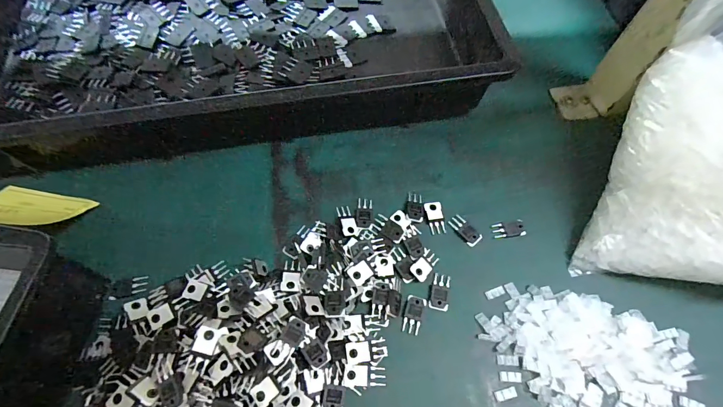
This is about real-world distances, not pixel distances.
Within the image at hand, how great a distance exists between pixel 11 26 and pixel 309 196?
45.2 centimetres

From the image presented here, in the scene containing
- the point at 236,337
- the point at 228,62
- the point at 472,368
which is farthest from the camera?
the point at 228,62

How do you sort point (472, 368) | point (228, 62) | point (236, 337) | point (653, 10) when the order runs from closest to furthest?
point (236, 337)
point (472, 368)
point (653, 10)
point (228, 62)

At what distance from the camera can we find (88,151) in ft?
1.19

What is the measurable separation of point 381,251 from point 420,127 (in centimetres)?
15.1

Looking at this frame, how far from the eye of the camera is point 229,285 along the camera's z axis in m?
0.29

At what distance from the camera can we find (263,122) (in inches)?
15.24

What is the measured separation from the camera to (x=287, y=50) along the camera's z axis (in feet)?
1.39

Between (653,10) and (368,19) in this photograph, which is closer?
(653,10)

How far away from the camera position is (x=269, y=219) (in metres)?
0.34

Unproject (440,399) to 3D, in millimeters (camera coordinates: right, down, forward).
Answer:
(60, 150, 279)

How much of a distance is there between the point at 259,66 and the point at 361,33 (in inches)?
5.19

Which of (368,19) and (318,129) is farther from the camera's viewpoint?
(368,19)

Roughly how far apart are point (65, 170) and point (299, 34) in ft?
0.94

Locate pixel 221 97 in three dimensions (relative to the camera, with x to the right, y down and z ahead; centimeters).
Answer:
(-15.1, -11.5, 39.5)

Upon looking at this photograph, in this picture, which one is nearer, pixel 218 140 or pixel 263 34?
pixel 218 140

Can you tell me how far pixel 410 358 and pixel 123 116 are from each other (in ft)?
1.21

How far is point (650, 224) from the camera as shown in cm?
29.0

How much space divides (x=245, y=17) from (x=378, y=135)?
0.23m

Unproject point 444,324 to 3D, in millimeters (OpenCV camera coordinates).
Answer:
(69, 99, 301)

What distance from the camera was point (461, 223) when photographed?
0.34m

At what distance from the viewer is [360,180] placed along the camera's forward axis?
362 millimetres

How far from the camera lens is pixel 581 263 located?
32.4 cm
